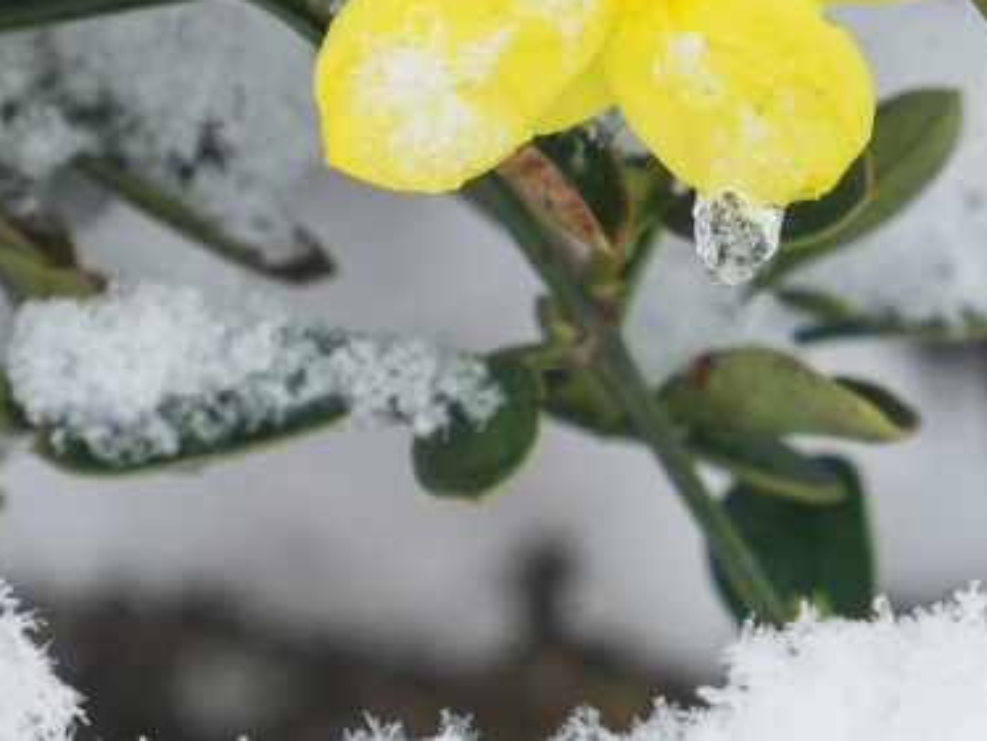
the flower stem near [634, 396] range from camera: 0.178 metres
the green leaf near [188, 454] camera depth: 0.170 metres
